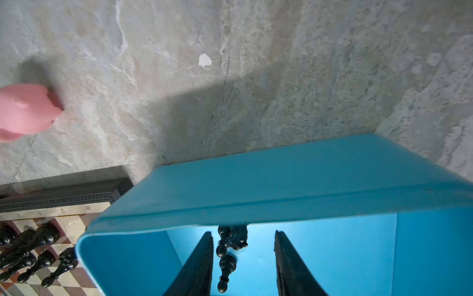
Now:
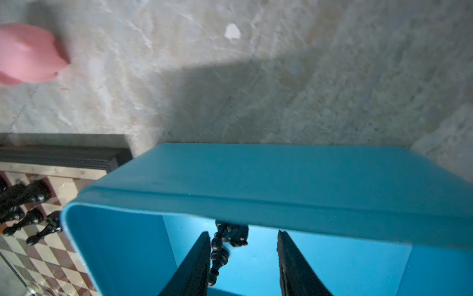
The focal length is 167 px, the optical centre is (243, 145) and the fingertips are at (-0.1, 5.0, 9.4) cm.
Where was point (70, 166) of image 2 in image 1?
[75, 204]
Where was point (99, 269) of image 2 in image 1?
[114, 293]
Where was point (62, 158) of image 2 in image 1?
[67, 197]
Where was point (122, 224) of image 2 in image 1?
[131, 248]
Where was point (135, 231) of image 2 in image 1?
[144, 251]
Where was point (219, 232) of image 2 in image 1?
[222, 240]
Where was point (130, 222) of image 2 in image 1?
[138, 244]
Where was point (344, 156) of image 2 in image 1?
[317, 150]
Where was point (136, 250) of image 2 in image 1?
[147, 269]
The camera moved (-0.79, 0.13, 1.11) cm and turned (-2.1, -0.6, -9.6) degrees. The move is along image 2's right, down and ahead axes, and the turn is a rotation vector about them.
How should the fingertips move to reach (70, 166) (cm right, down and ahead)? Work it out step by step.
Match in image 1: (75, 204)
Lens distortion: small
With the camera's turn undone = (75, 204) rotated by (2.1, 0.6, 9.6) degrees = (73, 169)
Parallax in x = 73 − 70 = 3 px, too small to triangulate
Depth ≈ 13.6 cm
Right of the camera = (x − centre x) × depth / focal length = (70 − 243) × 13.6 / 167 = -14.1 cm
Down from the camera = (y − centre y) × depth / focal length = (166 − 145) × 13.6 / 167 = 1.7 cm
Offset = (right, down, depth) − fingertips = (-14.1, 1.7, 13.6) − (-0.1, 5.0, 9.4) = (-14.0, -3.3, 4.2) cm
Would closing now pinch that exact spot? no
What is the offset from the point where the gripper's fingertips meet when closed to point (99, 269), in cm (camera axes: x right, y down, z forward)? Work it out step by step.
Match in image 1: (114, 293)
Lens distortion: small
With the camera's turn undone = (114, 293) rotated by (2.1, 0.6, 9.6) degrees = (99, 259)
Parallax in y = 259 − 269 = -10 px
Pixels from centre = 259 − 145 = 114 px
Depth = (focal length × move down − pixels from centre × move ahead) / parallax = (167 × 0.13 − 114 × 1.11) / (-10) = (21.71 − 126.54) / (-10) = -104.83 / (-10) = 10.5 cm
Right of the camera ≈ -9.1 cm
Down from the camera ≈ 7.3 cm
Offset = (right, down, depth) − fingertips = (-9.1, 7.3, 10.5) − (-0.1, 5.0, 9.4) = (-9.0, 2.3, 1.1) cm
Would closing now pinch that exact spot? no
